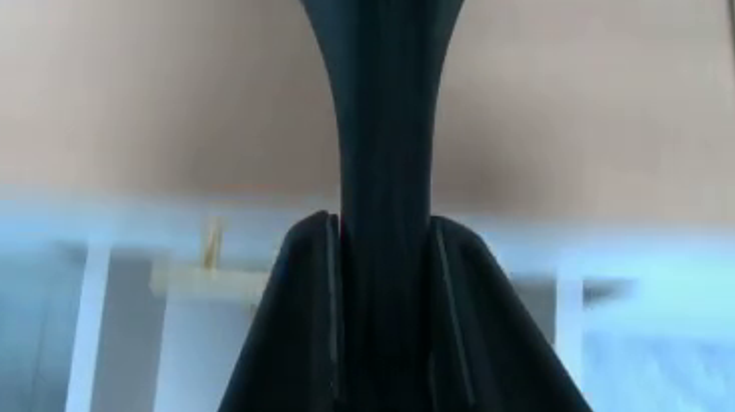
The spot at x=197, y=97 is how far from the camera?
Around 20 centimetres.
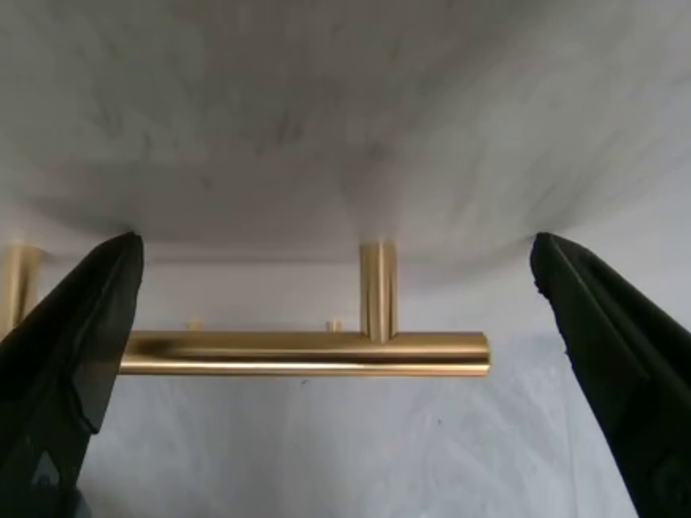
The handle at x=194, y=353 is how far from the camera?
Around 13 centimetres.
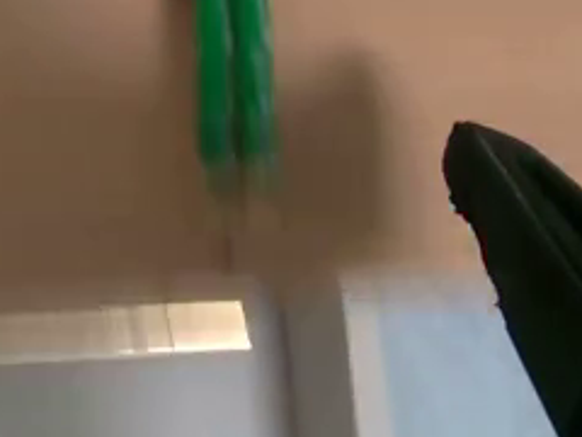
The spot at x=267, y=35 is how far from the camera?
Around 17 centimetres.
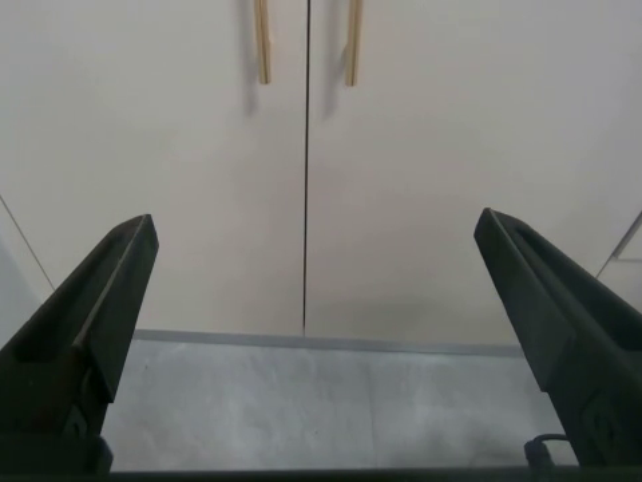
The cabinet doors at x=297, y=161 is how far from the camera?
Around 47 centimetres.
